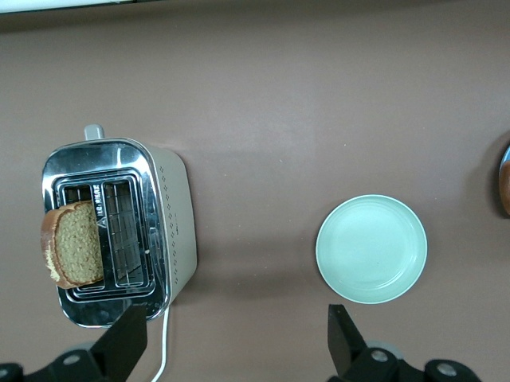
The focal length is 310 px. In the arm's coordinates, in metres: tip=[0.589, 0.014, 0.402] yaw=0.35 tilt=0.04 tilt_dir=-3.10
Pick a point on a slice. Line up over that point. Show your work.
Slice: at (69, 236)
Going straight down, the gripper lands at: (261, 211)
Offset right in the image ≈ -0.228 m
Offset up in the image ≈ 0.000 m
Image right, in the arm's axes = (cos(yaw), sin(yaw)) = (cos(0.35), sin(0.35)) = (0.939, 0.343)
Image up, in the arm's axes = (-sin(yaw), cos(yaw)) = (-0.343, 0.939)
Move = offset right × image right + offset up × image up = -0.228 × (0.939, 0.343) + 0.000 × (-0.343, 0.939) = (-0.214, -0.078) m
Goal = tip + move = (0.589, 0.014) + (-0.214, -0.078) = (0.375, -0.064) m
Length of the move = √((-0.214)² + (-0.078)²) = 0.228 m
Lined up to begin with (within 0.02 m)? 0.228 ≥ 0.02, so no
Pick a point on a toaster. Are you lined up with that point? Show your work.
Toaster: at (135, 185)
Going straight down, the gripper lands at: (261, 211)
Offset right in the image ≈ -0.154 m
Offset up in the image ≈ 0.060 m
Image right, in the arm's axes = (cos(yaw), sin(yaw)) = (cos(0.35), sin(0.35)) = (0.939, 0.343)
Image up, in the arm's axes = (-sin(yaw), cos(yaw)) = (-0.343, 0.939)
Move = offset right × image right + offset up × image up = -0.154 × (0.939, 0.343) + 0.060 × (-0.343, 0.939) = (-0.165, 0.004) m
Goal = tip + move = (0.589, 0.014) + (-0.165, 0.004) = (0.424, 0.018) m
Length of the move = √((-0.165)² + 0.004²) = 0.165 m
Lined up (within 0.02 m)? 0.165 ≥ 0.02, so no
